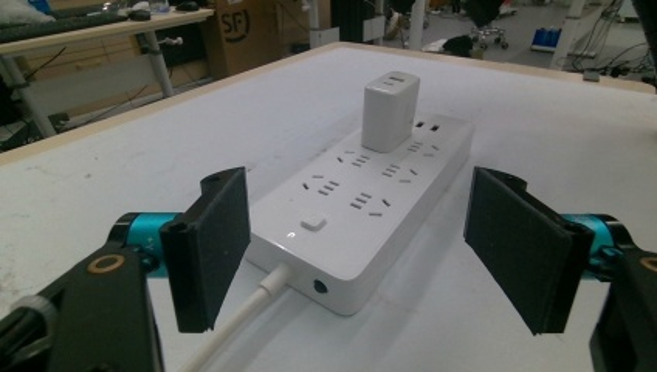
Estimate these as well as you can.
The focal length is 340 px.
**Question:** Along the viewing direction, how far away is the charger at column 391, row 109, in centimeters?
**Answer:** 24.1

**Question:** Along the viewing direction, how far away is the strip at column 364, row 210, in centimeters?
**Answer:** 20.8

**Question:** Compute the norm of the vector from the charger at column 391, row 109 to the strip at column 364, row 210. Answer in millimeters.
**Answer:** 81

